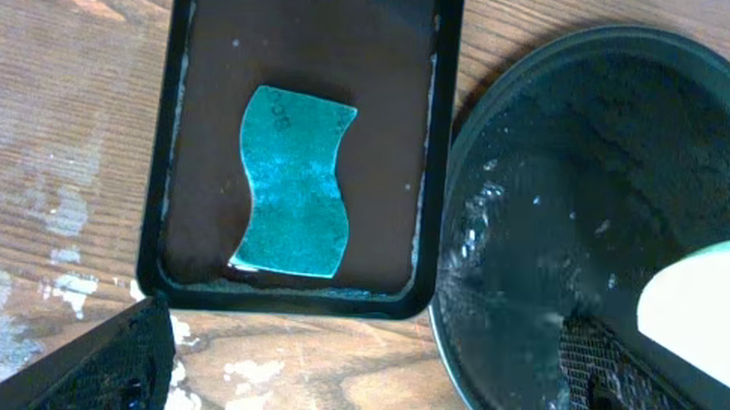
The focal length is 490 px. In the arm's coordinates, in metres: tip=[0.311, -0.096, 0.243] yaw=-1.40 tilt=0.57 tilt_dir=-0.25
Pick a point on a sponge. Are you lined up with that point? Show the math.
Sponge: pixel (293, 183)
Going straight down, the gripper lands at: (276, 224)
Error right in the picture ≈ 0.010 m
Error up in the picture ≈ 0.028 m
Picture right, in the arm's axes = (cos(yaw), sin(yaw)) = (cos(-1.40), sin(-1.40)) = (0.170, -0.985)
Picture up, in the arm's axes = (-sin(yaw), cos(yaw)) = (0.985, 0.170)
Move = error right × picture right + error up × picture up = 0.010 × (0.170, -0.985) + 0.028 × (0.985, 0.170) = (0.029, -0.005) m
Goal = tip + move = (0.311, -0.096) + (0.029, -0.005) = (0.340, -0.101) m
Length of the move = √(0.029² + (-0.005)²) = 0.029 m
Lined up (within 0.02 m)? 0.029 ≥ 0.02, so no
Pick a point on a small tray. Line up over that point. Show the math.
Small tray: pixel (335, 18)
Going straight down, the gripper lands at: (276, 224)
Error right in the picture ≈ 0.038 m
Error up in the picture ≈ 0.146 m
Picture right, in the arm's axes = (cos(yaw), sin(yaw)) = (cos(-1.40), sin(-1.40)) = (0.170, -0.985)
Picture up, in the arm's axes = (-sin(yaw), cos(yaw)) = (0.985, 0.170)
Move = error right × picture right + error up × picture up = 0.038 × (0.170, -0.985) + 0.146 × (0.985, 0.170) = (0.150, -0.013) m
Goal = tip + move = (0.311, -0.096) + (0.150, -0.013) = (0.461, -0.109) m
Length of the move = √(0.150² + (-0.013)²) = 0.151 m
Lined up to begin with (within 0.02 m)? 0.151 ≥ 0.02, so no
